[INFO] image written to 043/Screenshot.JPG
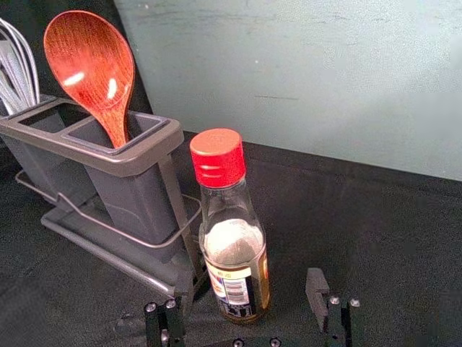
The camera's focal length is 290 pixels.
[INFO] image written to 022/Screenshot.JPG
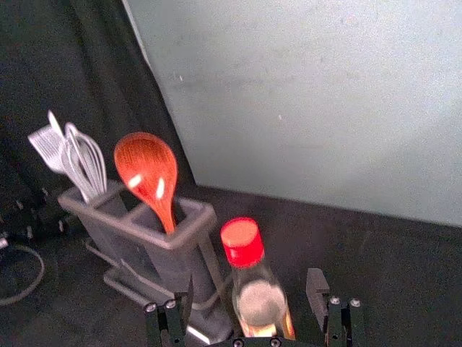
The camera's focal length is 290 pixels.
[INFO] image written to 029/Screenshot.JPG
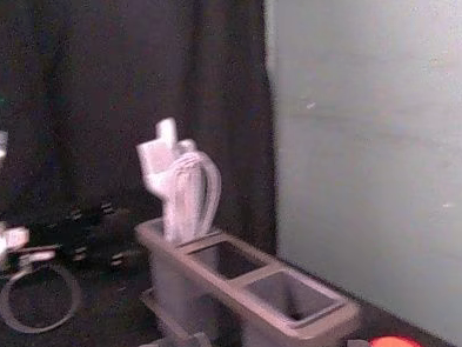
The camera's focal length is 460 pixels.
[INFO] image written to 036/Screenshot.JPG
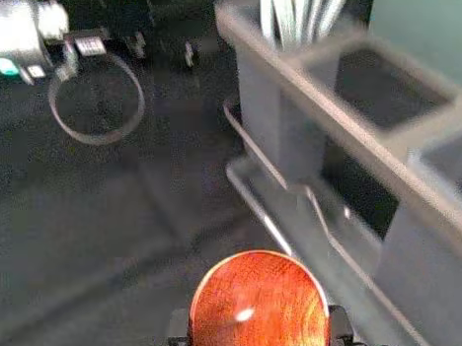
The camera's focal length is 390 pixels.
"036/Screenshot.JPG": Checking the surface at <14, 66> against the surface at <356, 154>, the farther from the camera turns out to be the surface at <14, 66>.
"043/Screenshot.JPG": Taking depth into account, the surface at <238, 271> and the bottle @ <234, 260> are 1 centimeter apart.
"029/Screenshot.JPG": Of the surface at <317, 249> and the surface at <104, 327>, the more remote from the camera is the surface at <317, 249>.
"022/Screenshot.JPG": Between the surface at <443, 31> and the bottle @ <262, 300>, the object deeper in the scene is the surface at <443, 31>.
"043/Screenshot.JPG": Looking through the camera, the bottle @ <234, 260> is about 19 centimeters away.
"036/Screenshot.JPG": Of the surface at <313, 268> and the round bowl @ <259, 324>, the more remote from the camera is the surface at <313, 268>.
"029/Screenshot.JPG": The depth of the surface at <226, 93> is 108 centimeters.
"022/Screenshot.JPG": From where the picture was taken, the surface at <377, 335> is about 29 centimeters away.
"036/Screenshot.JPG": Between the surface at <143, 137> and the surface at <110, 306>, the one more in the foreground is the surface at <110, 306>.
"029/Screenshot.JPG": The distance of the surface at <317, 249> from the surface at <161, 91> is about 53 centimeters.
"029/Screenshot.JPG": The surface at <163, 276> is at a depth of 45 centimeters.
